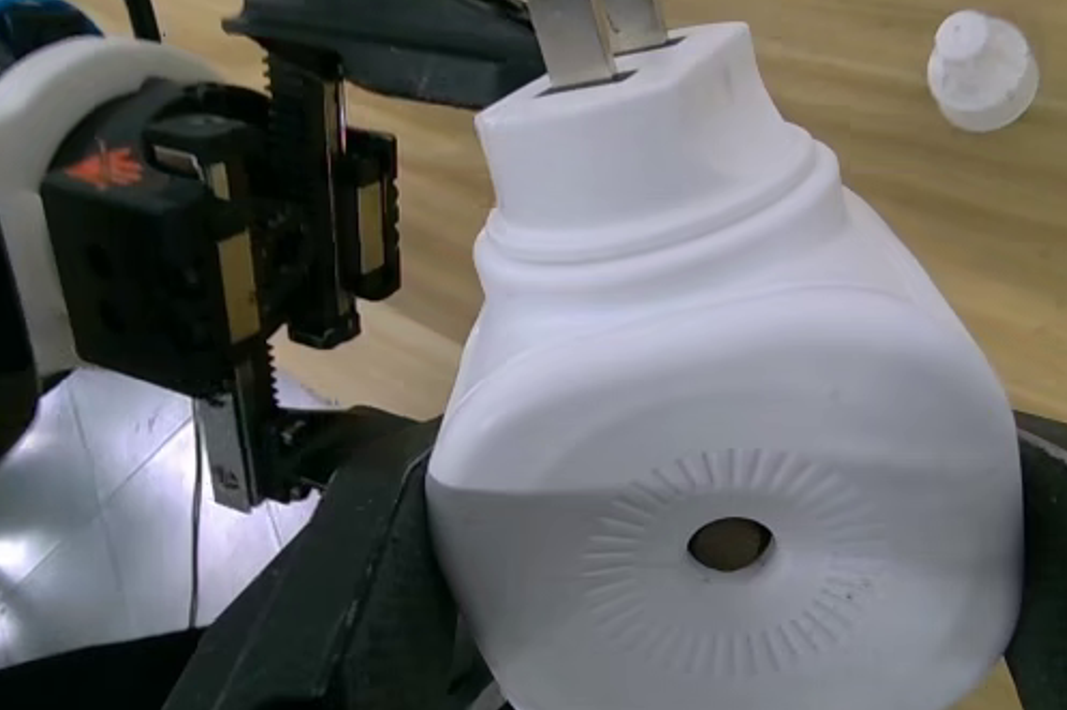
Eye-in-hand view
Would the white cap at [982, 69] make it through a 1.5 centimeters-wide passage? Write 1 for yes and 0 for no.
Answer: 0
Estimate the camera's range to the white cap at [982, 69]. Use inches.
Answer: 8.6 inches
